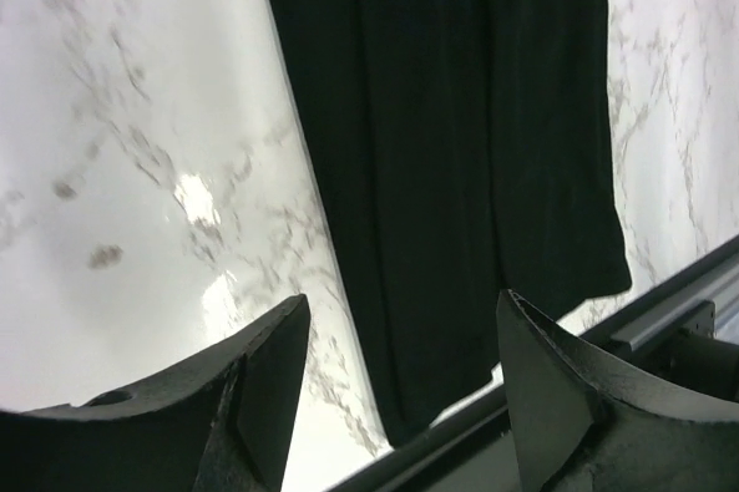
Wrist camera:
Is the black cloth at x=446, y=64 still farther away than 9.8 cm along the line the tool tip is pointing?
Yes
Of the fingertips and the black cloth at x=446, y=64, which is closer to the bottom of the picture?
The fingertips are closer to the bottom edge than the black cloth at x=446, y=64.
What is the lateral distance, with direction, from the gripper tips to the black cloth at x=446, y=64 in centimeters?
For the black cloth at x=446, y=64: 2.4 cm to the right.
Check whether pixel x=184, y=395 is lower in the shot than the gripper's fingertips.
Yes.
